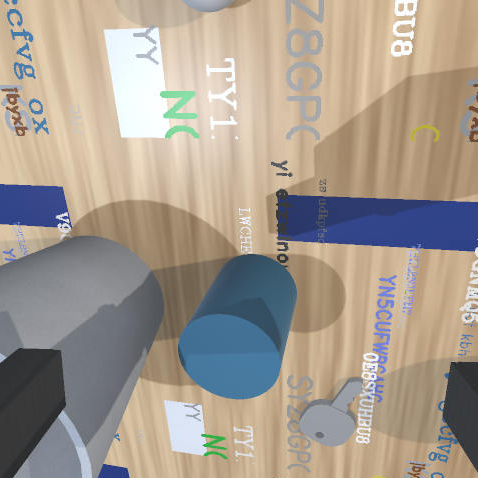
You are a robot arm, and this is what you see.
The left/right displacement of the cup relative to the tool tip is 55 mm to the left.
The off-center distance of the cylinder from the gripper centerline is 6 mm to the left.
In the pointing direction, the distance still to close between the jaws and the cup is 39 mm.
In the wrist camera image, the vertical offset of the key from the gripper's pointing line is 71 mm down.
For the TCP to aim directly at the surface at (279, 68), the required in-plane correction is 7 mm to the right and 71 mm up.
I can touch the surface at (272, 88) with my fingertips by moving 4 mm to the right, 65 mm up and 68 mm forward.
